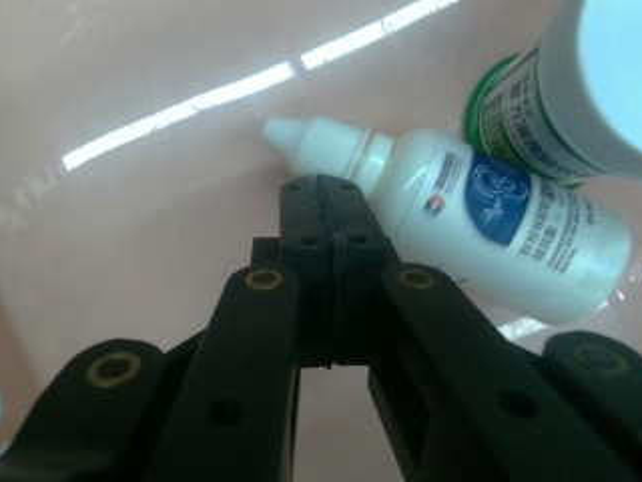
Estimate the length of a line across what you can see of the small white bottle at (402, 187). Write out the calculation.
Real span: about 8.4 cm
Edges: (265, 126), (617, 283)
Span in pixels = sqrt((617 - 265)^2 + (283 - 126)^2) = 385 px
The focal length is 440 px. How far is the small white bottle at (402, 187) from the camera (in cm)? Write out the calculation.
Distance = focal length * real span / span in pixels = 440 * 8.4 / 385 = 9.6 cm
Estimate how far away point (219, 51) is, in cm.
12.3
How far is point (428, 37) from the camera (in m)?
0.120
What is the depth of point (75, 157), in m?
0.125
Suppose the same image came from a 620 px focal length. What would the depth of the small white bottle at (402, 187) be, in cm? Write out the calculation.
Distance = focal length * real span / span in pixels = 620 * 8.4 / 385 = 13.5 cm
